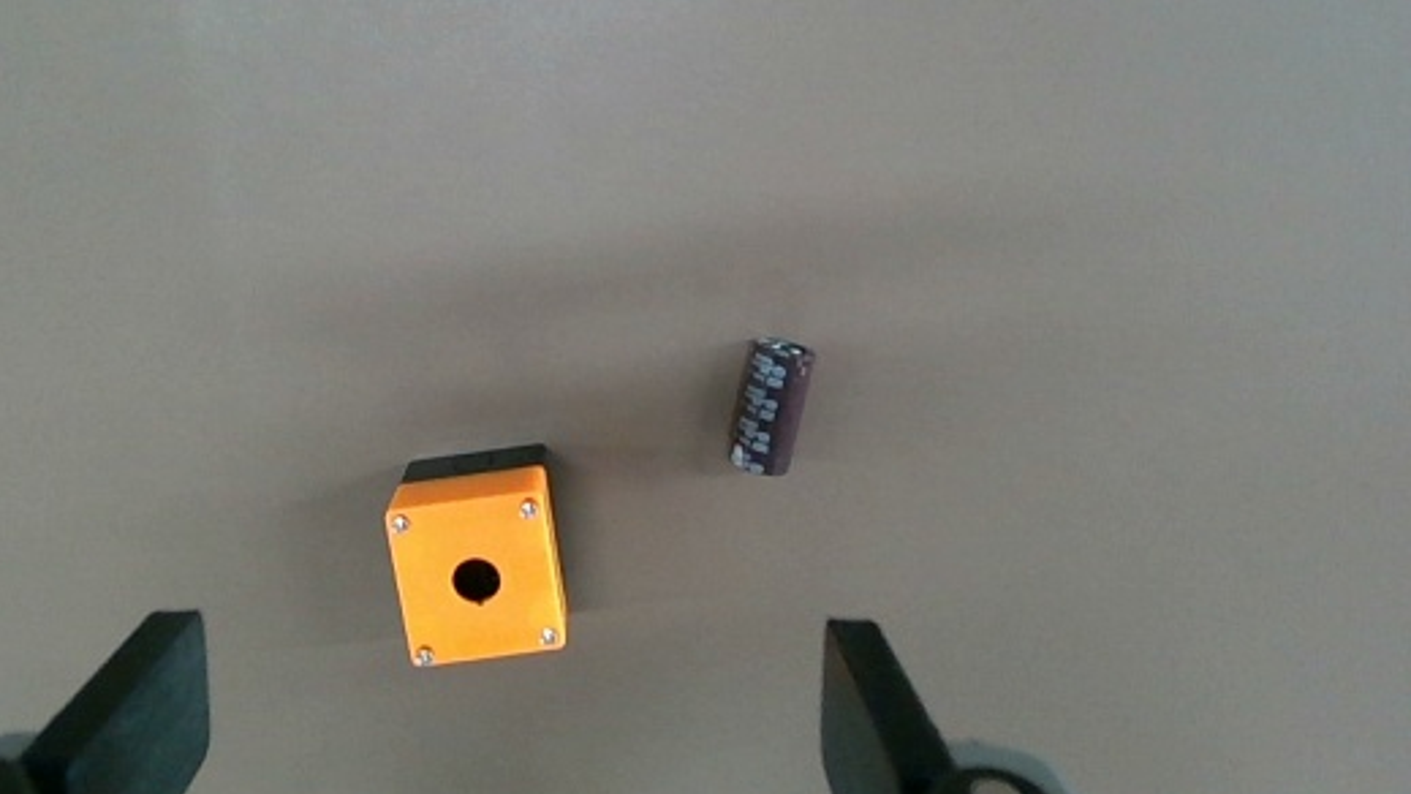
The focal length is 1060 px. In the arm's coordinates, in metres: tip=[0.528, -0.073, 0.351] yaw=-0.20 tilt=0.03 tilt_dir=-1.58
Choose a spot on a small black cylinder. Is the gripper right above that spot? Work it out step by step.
Small black cylinder: pixel (776, 401)
Spot straight below the gripper: (560, 277)
Error right in the image ~ 0.103 m
Error up in the image ~ -0.058 m
Image right, in the arm's axes = (cos(yaw), sin(yaw)) = (cos(-0.20), sin(-0.20)) = (0.980, -0.199)
Image up, in the arm's axes = (-sin(yaw), cos(yaw)) = (0.199, 0.980)
Move = error right * image right + error up * image up = 0.103 * (0.980, -0.199) + (-0.058) * (0.199, 0.980) = (0.089, -0.077) m
New position = tip + move = (0.528, -0.073) + (0.089, -0.077) = (0.617, -0.150) m
Distance to move = sqrt(0.089**2 + (-0.077)**2) = 0.118 m
Lined up (within 0.02 m)? 0.118 >= 0.02, so no
